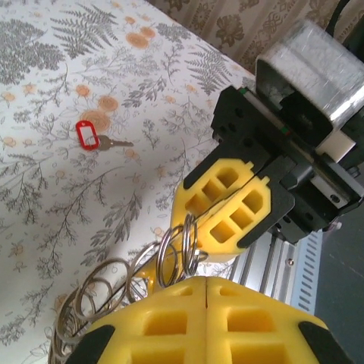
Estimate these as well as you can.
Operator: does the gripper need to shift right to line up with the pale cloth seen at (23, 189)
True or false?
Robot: False.
